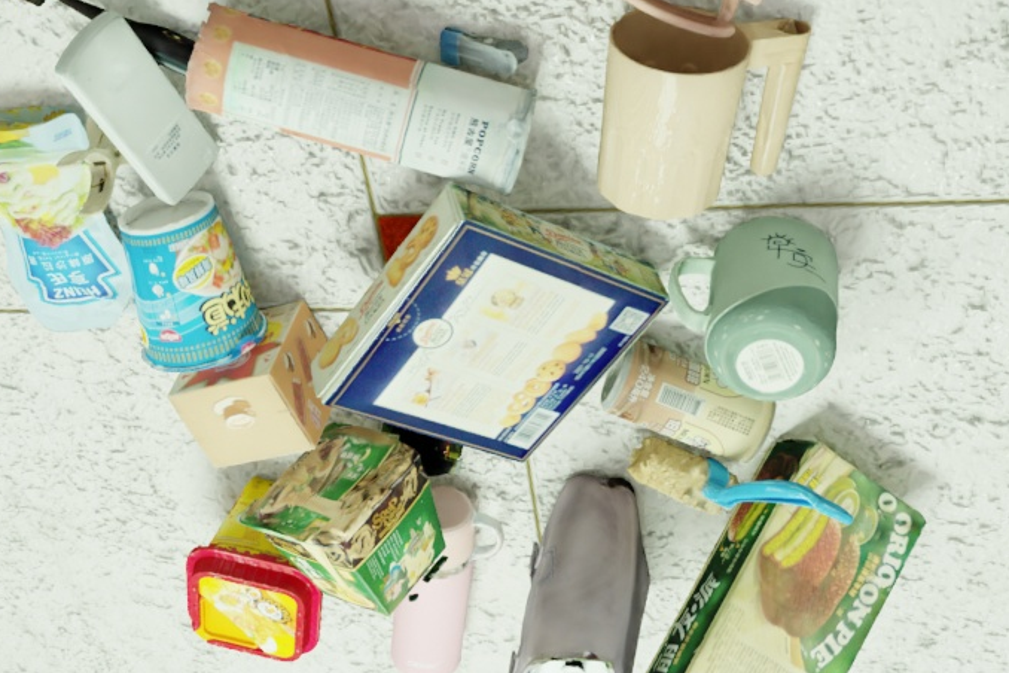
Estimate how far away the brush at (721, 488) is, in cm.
94.7
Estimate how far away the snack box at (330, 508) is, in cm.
106.5
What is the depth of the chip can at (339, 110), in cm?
87.0
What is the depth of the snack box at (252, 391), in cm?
104.9
